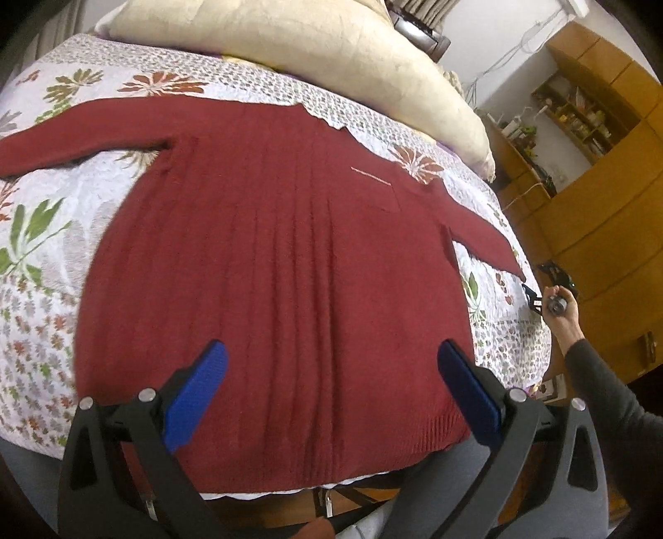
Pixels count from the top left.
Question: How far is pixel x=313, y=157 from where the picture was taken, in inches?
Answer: Approximately 14.2 in

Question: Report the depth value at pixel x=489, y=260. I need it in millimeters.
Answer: Approximately 486 mm

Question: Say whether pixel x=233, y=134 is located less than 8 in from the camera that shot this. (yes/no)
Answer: No

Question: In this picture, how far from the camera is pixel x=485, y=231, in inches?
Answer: Approximately 21.2 in

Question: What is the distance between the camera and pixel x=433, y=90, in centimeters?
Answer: Approximately 62.1 cm

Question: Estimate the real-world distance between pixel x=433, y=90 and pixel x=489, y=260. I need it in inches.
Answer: Approximately 22.8 in

